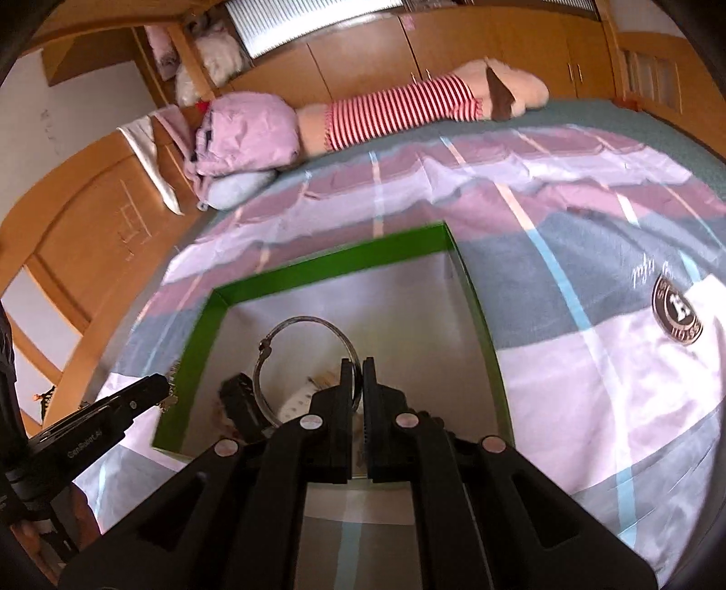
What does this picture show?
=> A black gripper is positioned over a green-edged box holding a few items on a bed with a striped cover, with a pink pillow and wooden cabinets behind.
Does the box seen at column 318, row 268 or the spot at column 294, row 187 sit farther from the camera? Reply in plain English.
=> Ranking the box seen at column 318, row 268 and the spot at column 294, row 187 by depth, the farther comes out as the spot at column 294, row 187.
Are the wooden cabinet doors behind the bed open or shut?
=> Shut
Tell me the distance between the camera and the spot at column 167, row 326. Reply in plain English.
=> The camera depth at the spot at column 167, row 326 is 44 centimetres.
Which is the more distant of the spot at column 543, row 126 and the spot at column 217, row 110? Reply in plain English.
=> Measured from the camera, the farther of the spot at column 543, row 126 and the spot at column 217, row 110 is the spot at column 217, row 110.
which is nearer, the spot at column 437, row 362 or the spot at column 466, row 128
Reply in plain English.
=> Comparing the spot at column 437, row 362 and the spot at column 466, row 128, the smaller distance from the camera belongs to the spot at column 437, row 362.
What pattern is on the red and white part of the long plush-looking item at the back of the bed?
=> It has red and white stripes.
